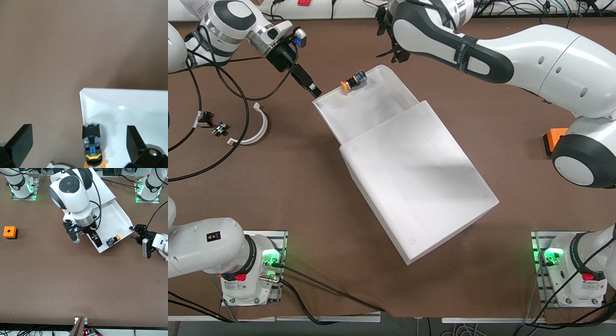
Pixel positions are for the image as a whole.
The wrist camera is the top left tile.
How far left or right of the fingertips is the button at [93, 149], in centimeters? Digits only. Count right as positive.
1.4
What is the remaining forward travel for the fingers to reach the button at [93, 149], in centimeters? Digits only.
9.1
